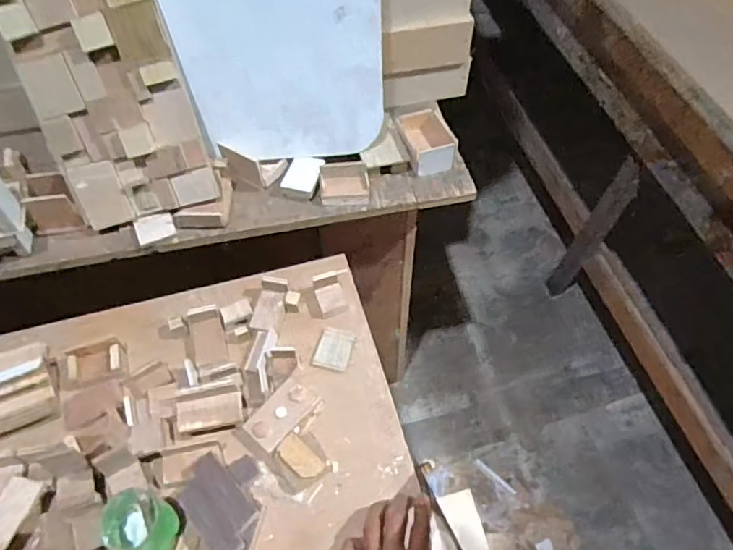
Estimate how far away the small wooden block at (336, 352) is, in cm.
66.9
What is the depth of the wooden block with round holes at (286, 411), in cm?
61.7
